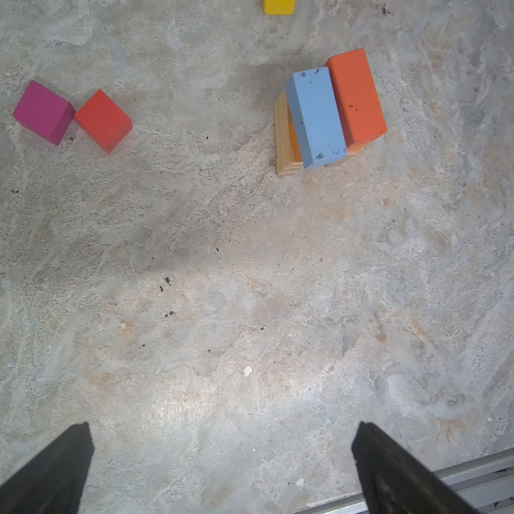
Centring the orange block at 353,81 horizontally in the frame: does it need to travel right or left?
Left
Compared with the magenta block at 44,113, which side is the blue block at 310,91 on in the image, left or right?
Right
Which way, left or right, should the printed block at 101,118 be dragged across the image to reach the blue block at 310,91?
Right
